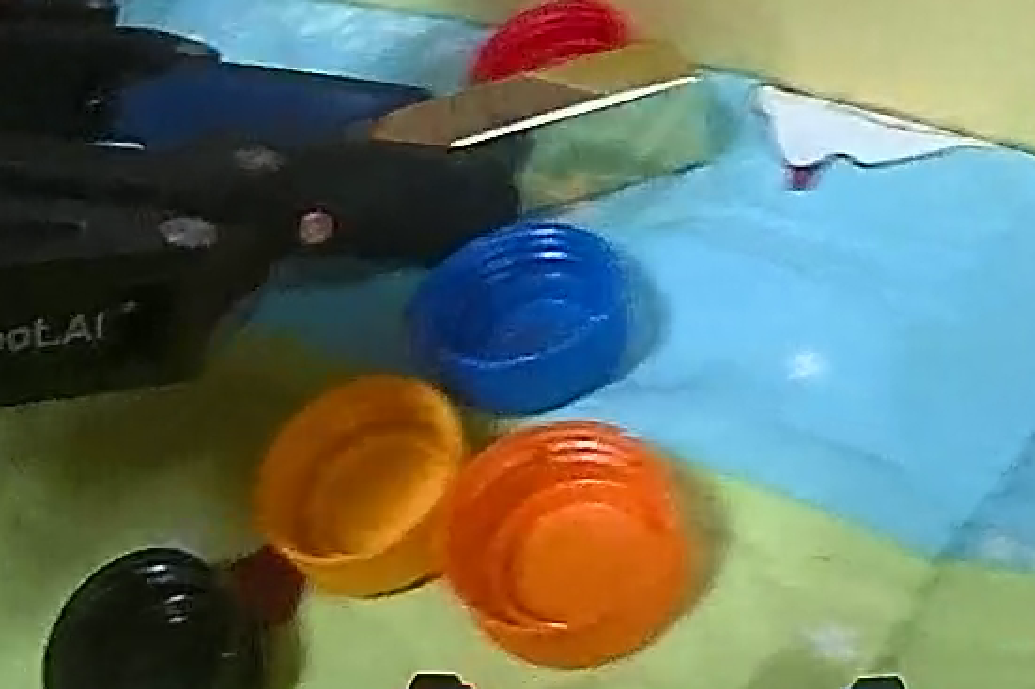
The orange cap near [568, 532] measures 1.2 inches across.
The depth of the orange cap near [568, 532] is 6.0 inches.
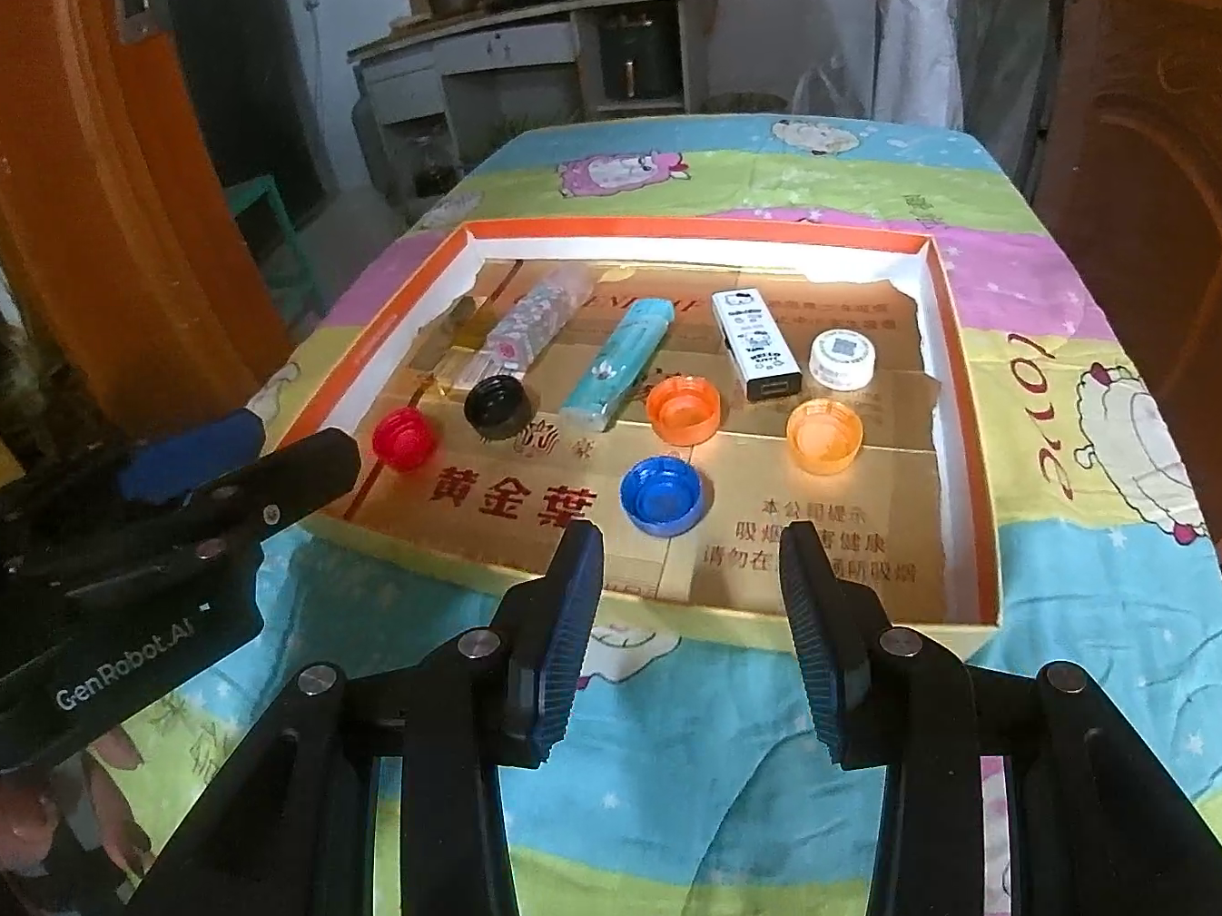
The blue cap near [662, 496] measures 1.2 inches across.
The depth of the white cap near [843, 356] is 9.6 inches.
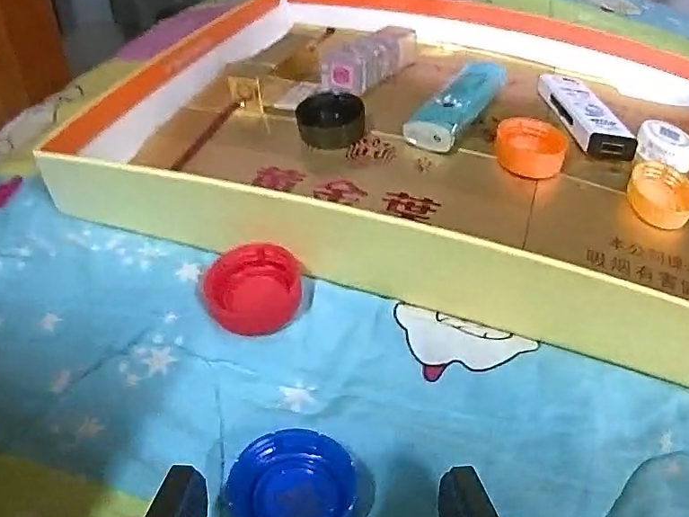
The red cap near [254, 284] measures 1.3 inches across.
The depth of the shallow orange-rimmed box is 5.9 inches.
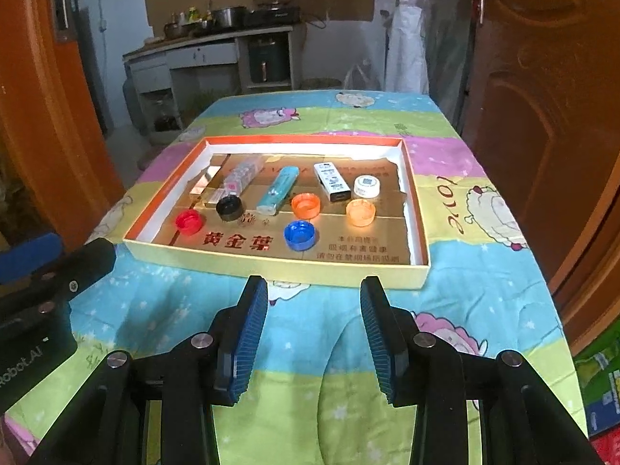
The depth of the blue cap near [298, 234] is 11.5 inches.
